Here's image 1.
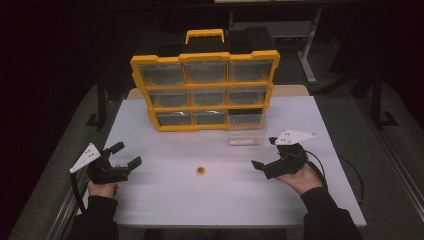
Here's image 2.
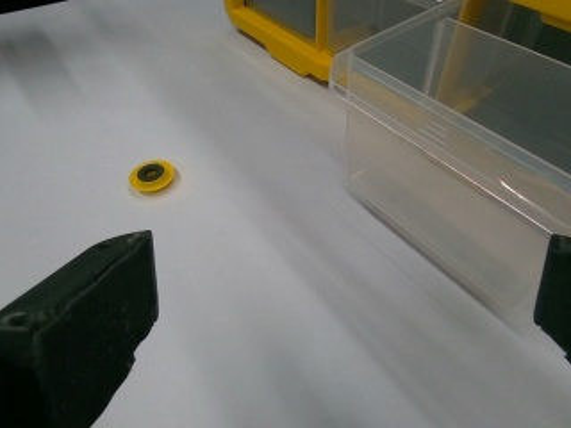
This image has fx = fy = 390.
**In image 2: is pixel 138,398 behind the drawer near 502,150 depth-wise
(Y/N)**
Y

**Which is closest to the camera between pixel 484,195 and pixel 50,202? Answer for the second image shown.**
Pixel 484,195

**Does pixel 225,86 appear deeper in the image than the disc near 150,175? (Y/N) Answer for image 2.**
Y

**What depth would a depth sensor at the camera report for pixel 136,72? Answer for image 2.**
Approx. 0.363 m

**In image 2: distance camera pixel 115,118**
Approx. 0.317 m

